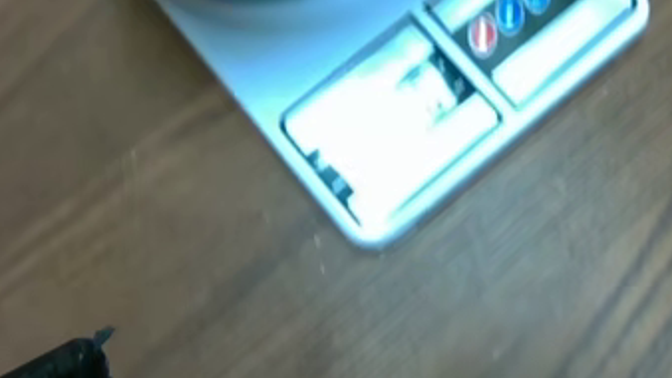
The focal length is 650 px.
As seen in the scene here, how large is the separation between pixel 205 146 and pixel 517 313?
0.468ft

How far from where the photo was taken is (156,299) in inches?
10.47

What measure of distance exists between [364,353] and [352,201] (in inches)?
2.21

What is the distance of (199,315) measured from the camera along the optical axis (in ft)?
0.85

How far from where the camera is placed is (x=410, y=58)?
24.7 centimetres

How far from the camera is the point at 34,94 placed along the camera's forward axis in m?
0.30

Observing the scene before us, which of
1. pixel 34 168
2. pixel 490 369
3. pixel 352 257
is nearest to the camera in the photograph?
pixel 490 369

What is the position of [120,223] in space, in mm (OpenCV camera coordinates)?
(-86, 14, 277)

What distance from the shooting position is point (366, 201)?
241 millimetres

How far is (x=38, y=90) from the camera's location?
11.84 inches

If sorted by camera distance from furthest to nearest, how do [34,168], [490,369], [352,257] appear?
[34,168] → [352,257] → [490,369]

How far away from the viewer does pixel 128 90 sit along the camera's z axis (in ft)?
0.96

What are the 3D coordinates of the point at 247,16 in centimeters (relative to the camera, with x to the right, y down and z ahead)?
(-3.5, -7.0, 26.4)

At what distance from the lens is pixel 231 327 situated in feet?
0.84

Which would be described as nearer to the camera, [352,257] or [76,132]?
[352,257]

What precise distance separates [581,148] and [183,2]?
17.0cm

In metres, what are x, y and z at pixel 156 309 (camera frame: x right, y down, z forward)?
(-0.068, 0.046, 0.265)

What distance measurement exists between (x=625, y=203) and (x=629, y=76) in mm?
53

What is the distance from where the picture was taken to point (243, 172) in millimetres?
271

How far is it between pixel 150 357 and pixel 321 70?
12.7cm

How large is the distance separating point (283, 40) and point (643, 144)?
5.83 inches

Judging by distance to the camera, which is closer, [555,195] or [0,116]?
[555,195]

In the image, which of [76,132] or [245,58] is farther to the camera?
[76,132]
